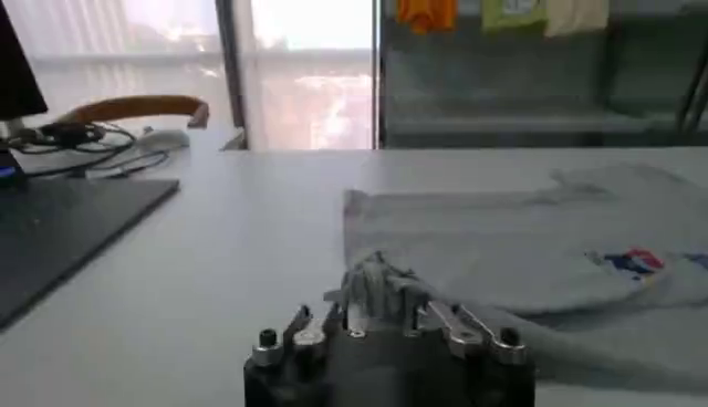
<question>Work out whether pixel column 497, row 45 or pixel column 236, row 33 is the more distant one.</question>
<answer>pixel column 236, row 33</answer>
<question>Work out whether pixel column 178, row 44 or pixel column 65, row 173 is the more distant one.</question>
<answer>pixel column 178, row 44</answer>
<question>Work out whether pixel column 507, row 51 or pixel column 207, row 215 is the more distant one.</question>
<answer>pixel column 507, row 51</answer>
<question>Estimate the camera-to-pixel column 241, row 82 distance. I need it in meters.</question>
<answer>Looks like 1.8 m.</answer>
